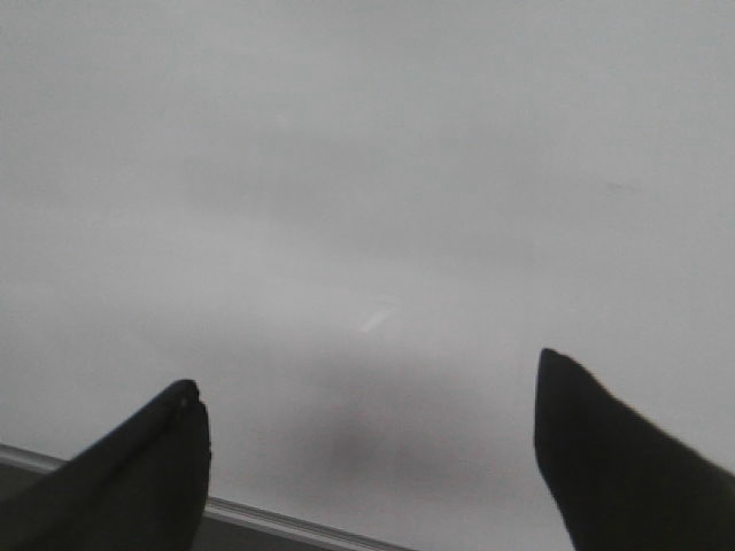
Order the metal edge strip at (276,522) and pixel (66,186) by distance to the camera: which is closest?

pixel (66,186)

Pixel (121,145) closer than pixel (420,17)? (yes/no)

no

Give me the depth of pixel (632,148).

0.226 m

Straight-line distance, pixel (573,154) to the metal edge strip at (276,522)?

0.279 m

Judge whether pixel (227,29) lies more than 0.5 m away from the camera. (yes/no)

no

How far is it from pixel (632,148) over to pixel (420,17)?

0.098 m

